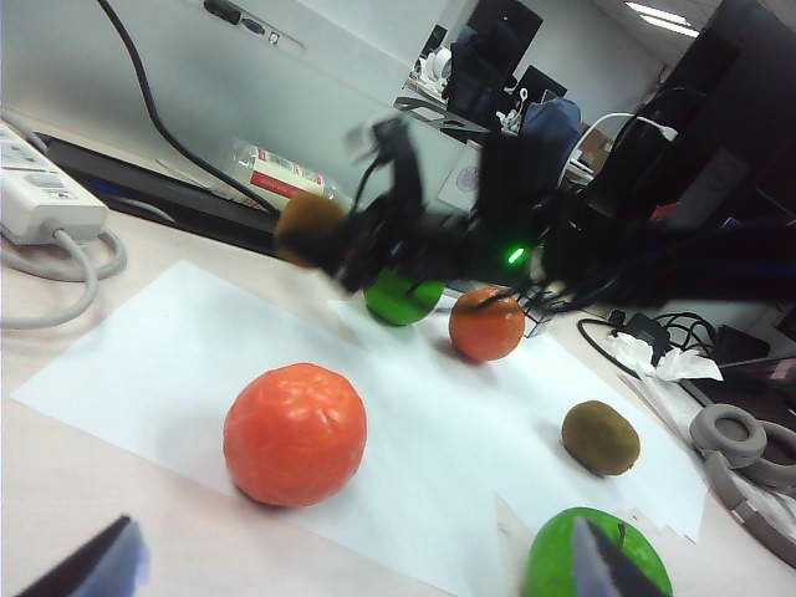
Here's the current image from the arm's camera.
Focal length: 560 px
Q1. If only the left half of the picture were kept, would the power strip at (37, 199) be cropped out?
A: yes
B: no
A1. B

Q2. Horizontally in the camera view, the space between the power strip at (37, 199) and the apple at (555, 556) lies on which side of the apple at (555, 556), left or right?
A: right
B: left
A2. B

